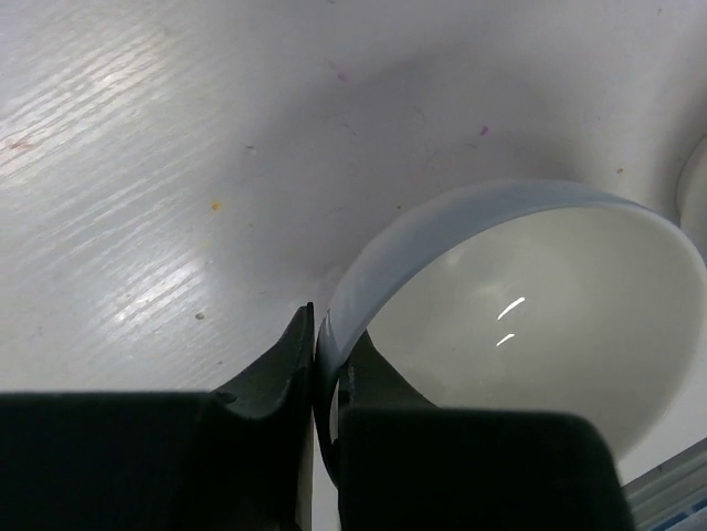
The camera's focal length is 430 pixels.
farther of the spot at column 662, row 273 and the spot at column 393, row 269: spot at column 662, row 273
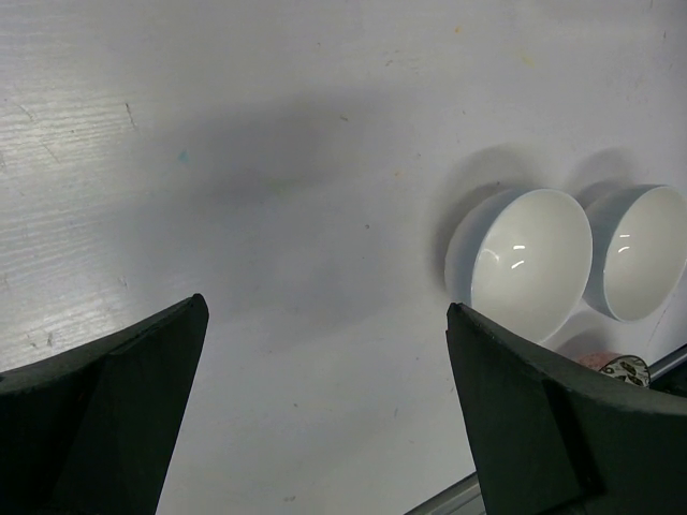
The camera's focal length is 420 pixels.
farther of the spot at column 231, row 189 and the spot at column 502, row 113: spot at column 502, row 113
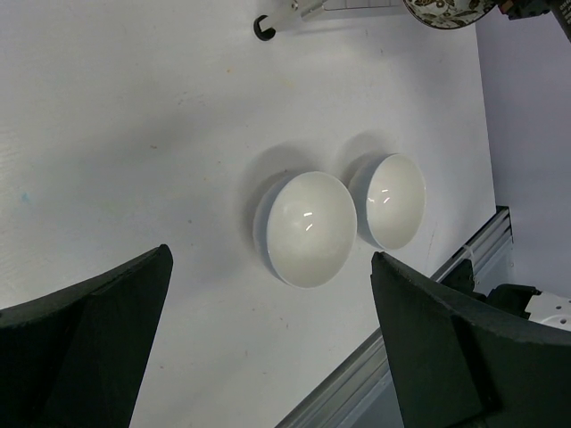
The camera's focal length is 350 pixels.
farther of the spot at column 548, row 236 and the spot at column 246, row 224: spot at column 548, row 236
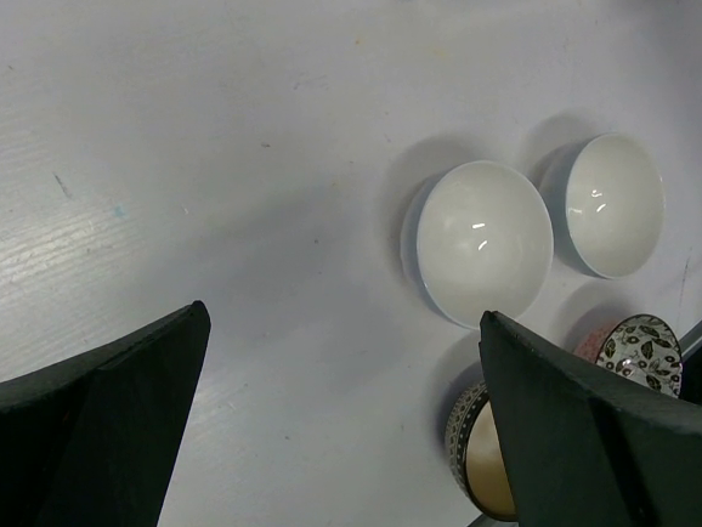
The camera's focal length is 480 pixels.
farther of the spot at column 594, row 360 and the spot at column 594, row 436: spot at column 594, row 360
